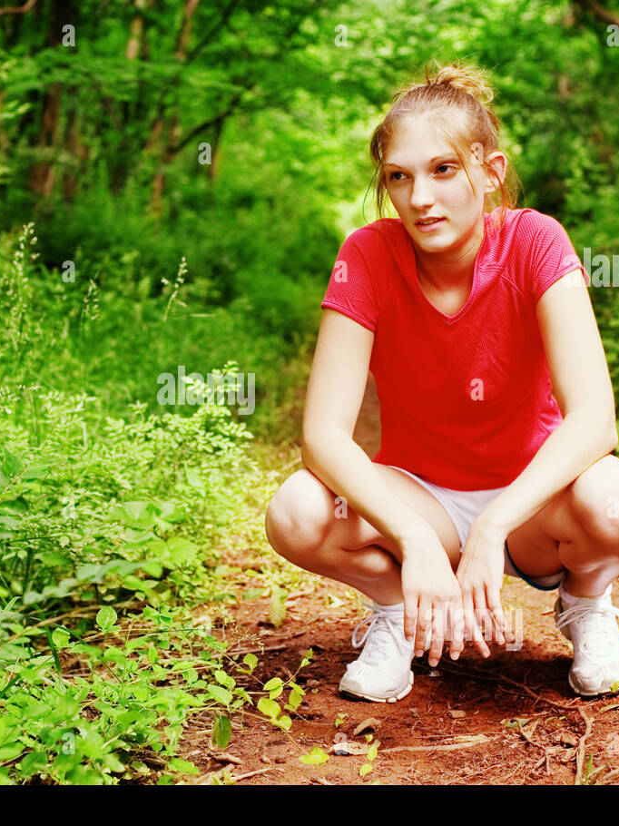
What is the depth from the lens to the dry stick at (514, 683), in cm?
267.8
